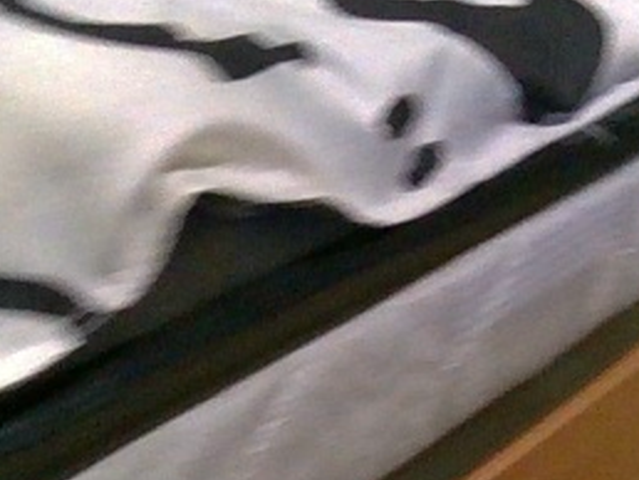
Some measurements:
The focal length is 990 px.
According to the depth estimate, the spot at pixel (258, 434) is 21.6 centimeters from the camera.
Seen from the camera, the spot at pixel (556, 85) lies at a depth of 25.7 centimeters.
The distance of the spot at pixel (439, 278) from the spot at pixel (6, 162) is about 11.7 centimeters.
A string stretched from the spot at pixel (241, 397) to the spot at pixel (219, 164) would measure 5.1 centimeters.
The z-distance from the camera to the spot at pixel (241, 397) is 20.8 centimeters.
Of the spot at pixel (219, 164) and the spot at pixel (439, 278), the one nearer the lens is the spot at pixel (219, 164).
